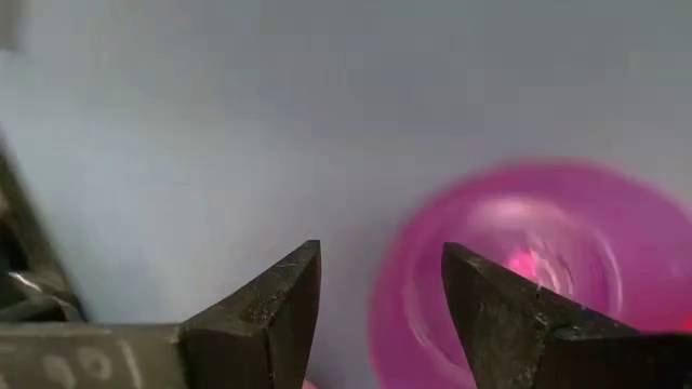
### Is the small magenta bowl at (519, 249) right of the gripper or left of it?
Right.

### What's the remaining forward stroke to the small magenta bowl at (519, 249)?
4.6 cm.

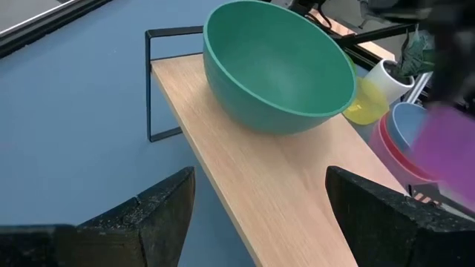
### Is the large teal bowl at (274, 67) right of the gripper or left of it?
Right.

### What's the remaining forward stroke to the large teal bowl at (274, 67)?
20.3 cm.

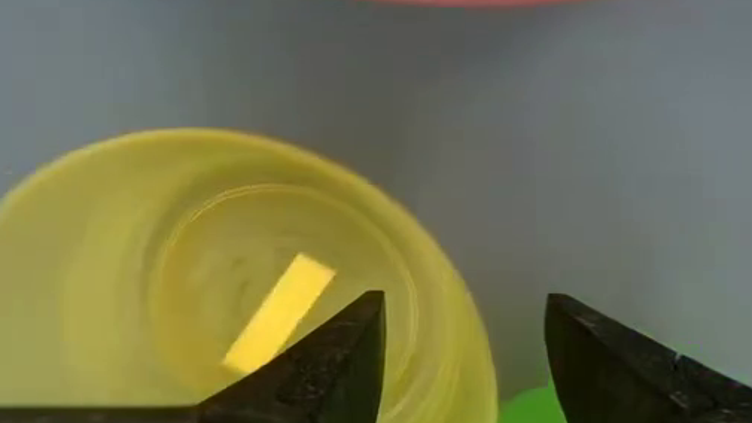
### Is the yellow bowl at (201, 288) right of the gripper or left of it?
Left.

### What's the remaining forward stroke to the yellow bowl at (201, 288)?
3.3 cm.

